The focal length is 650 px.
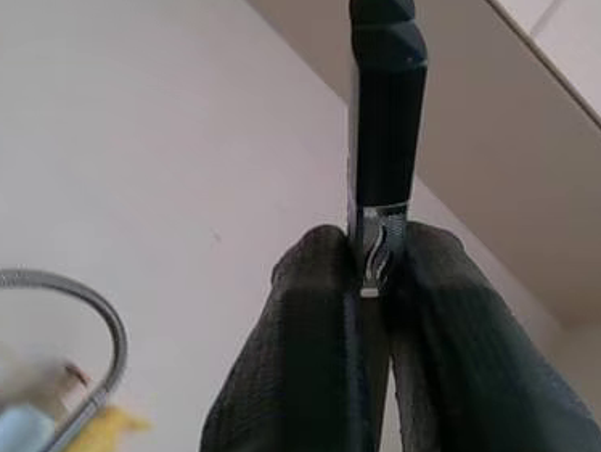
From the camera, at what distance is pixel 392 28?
76 mm

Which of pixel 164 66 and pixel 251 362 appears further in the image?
pixel 164 66

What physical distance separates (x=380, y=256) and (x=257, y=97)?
866 mm

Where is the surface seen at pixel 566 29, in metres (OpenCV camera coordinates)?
(0.304, -0.224, 0.732)

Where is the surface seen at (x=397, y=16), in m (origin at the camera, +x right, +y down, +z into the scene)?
(0.012, -0.025, 0.078)

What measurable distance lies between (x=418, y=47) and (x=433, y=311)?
3.0 centimetres

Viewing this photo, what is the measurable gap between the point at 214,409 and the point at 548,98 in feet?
2.474

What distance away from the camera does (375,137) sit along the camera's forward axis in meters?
0.078

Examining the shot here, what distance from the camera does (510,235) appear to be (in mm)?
960

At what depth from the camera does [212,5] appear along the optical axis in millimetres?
933

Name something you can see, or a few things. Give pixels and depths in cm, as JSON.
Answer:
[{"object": "thin black utensil", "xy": [383, 132], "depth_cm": 7.7}]

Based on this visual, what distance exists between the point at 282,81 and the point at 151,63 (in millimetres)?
189

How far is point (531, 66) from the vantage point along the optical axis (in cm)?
72.7

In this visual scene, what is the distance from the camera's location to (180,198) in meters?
0.855

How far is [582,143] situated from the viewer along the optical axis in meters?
0.763

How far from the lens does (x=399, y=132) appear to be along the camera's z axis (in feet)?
0.253
